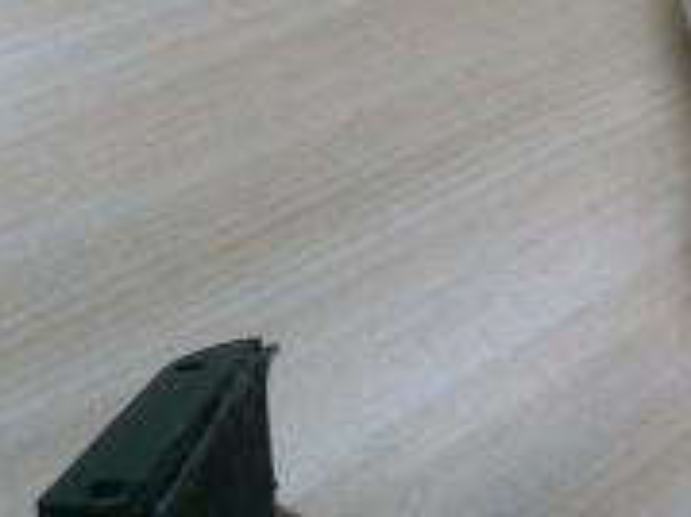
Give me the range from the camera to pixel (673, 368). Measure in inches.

Somewhere near 5.4in.

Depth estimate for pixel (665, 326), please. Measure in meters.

It's about 0.143m away.

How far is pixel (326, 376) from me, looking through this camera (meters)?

0.135m or so.

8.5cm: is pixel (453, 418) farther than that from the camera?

yes

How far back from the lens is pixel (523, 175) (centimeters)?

Around 15.9cm.

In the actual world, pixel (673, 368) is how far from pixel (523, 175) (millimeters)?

approx 47mm

